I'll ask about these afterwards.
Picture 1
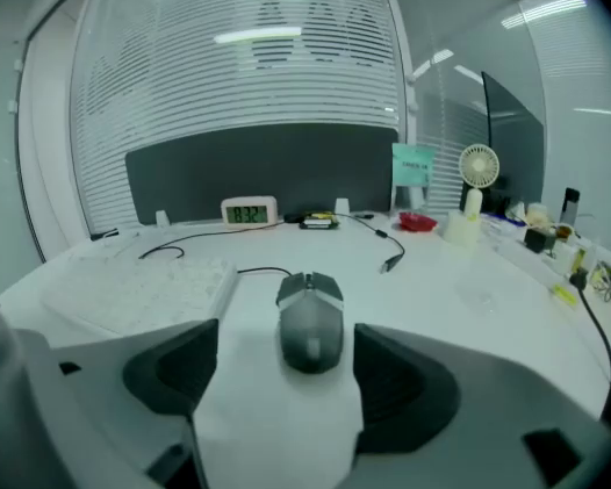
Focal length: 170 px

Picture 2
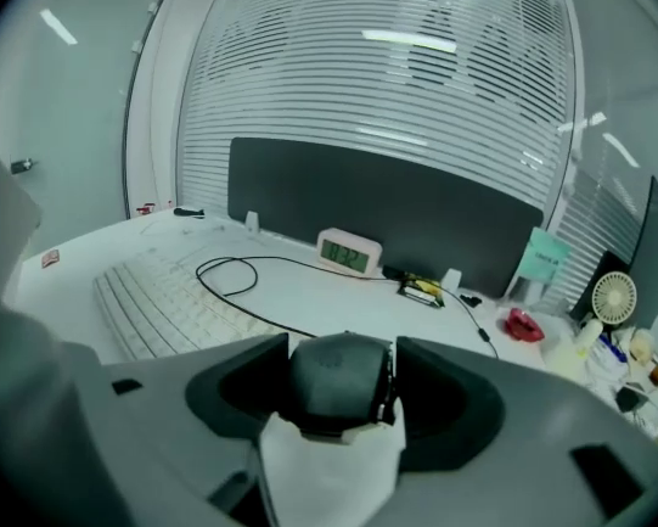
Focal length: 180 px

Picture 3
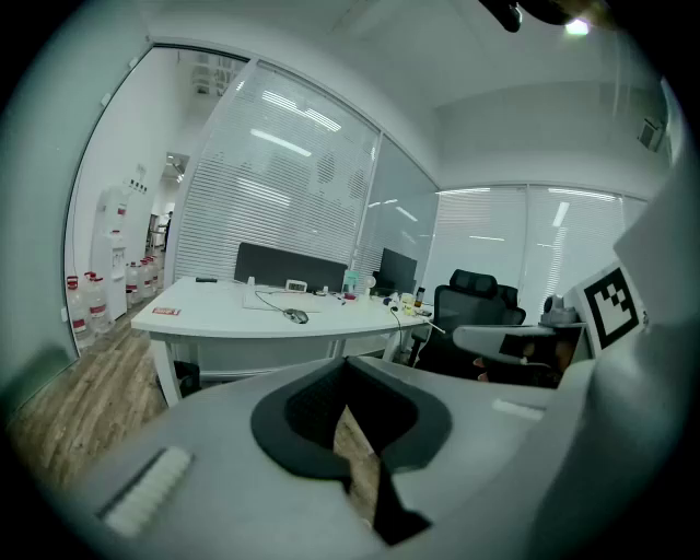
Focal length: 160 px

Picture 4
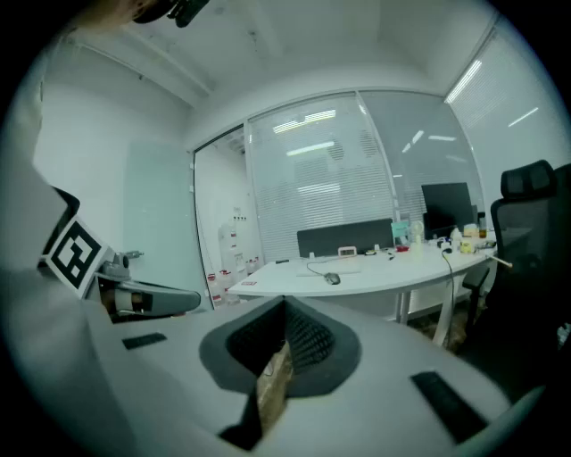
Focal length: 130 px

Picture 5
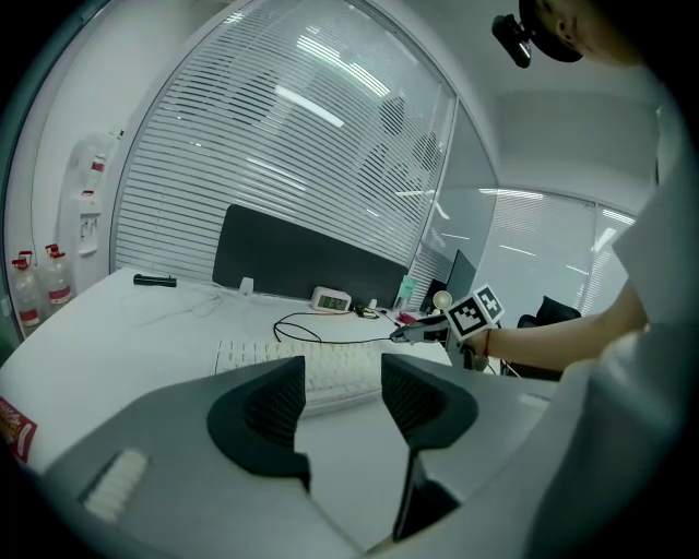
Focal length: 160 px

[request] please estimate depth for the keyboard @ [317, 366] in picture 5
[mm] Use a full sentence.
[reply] The keyboard @ [317, 366] in picture 5 is at a depth of 267 mm.
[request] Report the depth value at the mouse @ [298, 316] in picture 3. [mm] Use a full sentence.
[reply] The image puts the mouse @ [298, 316] in picture 3 at a depth of 610 mm.
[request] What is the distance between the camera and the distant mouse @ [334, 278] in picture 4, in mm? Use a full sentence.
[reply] The distant mouse @ [334, 278] in picture 4 sits 575 mm from the camera.
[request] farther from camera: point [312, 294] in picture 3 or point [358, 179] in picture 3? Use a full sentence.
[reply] Of the two, point [312, 294] in picture 3 and point [358, 179] in picture 3, the farther is point [358, 179] in picture 3.
